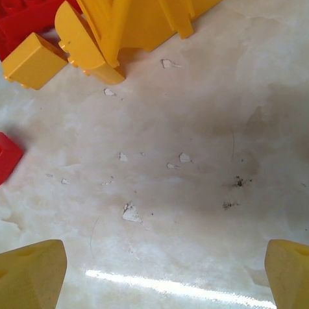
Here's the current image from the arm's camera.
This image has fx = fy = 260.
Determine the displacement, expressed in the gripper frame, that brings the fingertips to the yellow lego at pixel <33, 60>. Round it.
Left 4 inches; up 2 inches; forward 6 inches.

